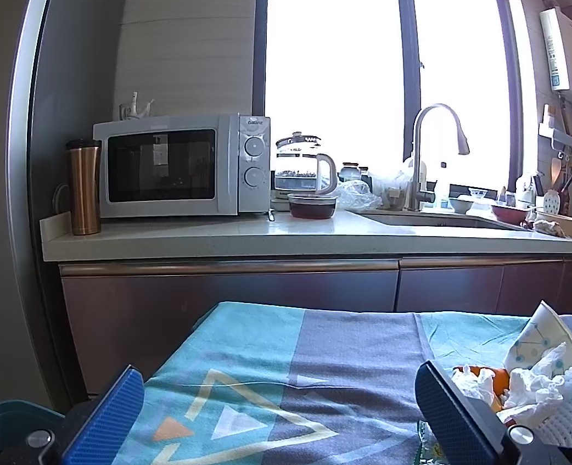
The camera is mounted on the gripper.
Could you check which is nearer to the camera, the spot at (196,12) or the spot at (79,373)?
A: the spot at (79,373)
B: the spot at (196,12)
A

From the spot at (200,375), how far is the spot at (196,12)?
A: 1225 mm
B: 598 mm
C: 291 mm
A

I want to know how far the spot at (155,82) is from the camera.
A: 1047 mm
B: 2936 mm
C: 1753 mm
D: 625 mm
A

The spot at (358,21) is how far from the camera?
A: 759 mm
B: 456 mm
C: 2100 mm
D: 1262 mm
D

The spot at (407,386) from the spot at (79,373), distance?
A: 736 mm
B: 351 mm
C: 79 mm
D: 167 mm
A

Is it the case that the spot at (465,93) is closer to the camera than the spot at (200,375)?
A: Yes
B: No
B

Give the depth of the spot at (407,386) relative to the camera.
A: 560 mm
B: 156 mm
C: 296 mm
C

